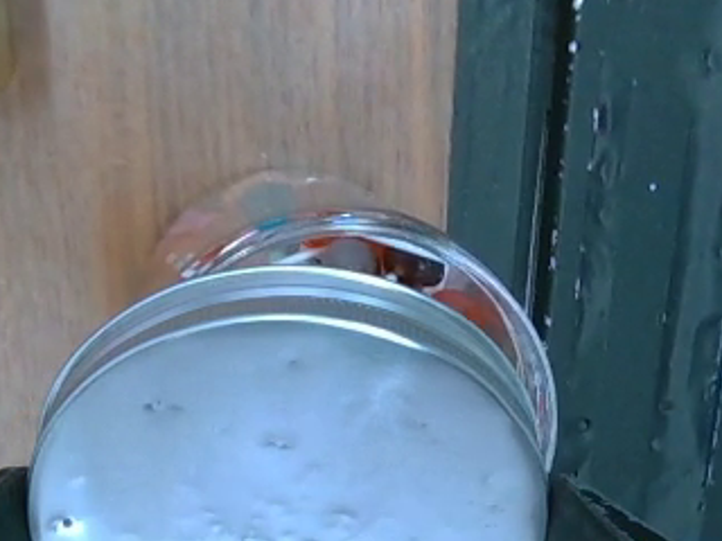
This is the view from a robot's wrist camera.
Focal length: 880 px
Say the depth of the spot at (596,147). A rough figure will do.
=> About 26 centimetres.
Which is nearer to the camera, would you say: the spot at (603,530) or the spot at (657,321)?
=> The spot at (603,530).
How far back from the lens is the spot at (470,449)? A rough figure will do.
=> About 12 centimetres.
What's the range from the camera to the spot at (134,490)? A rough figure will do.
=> About 12 centimetres.
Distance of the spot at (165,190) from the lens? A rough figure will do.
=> About 24 centimetres.
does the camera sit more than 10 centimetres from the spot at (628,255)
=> Yes.
